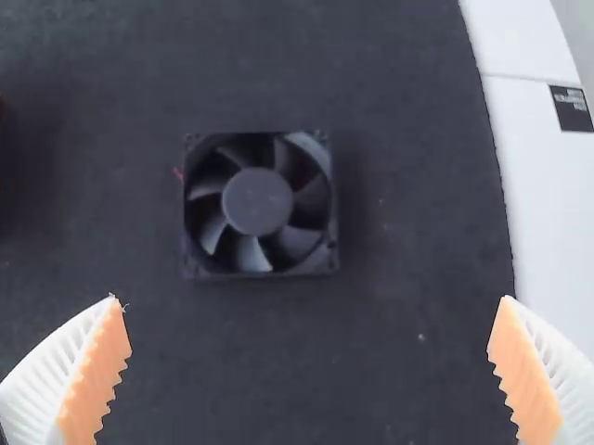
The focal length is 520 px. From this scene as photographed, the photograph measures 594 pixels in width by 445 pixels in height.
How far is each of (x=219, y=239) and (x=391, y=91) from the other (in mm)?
171

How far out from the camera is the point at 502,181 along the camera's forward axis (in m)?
0.37

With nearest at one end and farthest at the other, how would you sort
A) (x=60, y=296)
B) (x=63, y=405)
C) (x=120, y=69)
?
1. (x=63, y=405)
2. (x=60, y=296)
3. (x=120, y=69)

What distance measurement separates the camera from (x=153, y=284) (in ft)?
1.04

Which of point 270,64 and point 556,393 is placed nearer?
point 556,393

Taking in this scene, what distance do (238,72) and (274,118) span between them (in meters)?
0.04

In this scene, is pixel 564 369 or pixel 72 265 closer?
pixel 564 369

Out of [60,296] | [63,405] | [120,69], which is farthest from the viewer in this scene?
[120,69]

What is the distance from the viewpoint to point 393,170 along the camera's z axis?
0.35 metres

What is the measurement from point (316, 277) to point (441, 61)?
0.659 ft

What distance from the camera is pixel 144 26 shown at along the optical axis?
0.35 meters

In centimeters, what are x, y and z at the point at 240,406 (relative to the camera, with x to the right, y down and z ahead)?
(-4.1, 11.2, 31.1)

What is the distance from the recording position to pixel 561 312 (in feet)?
1.17

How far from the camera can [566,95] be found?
40.1 centimetres

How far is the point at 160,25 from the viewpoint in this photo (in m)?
0.35

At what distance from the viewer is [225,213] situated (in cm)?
30.3

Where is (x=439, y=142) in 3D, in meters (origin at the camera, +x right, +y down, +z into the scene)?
(0.100, -0.068, 0.362)

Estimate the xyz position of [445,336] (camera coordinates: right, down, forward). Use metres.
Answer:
(0.097, 0.071, 0.336)

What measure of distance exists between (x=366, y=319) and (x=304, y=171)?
0.10m

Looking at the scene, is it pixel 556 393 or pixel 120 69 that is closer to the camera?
pixel 556 393

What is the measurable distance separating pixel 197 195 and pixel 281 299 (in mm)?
86

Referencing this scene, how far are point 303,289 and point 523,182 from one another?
0.645ft

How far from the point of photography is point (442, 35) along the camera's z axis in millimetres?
383
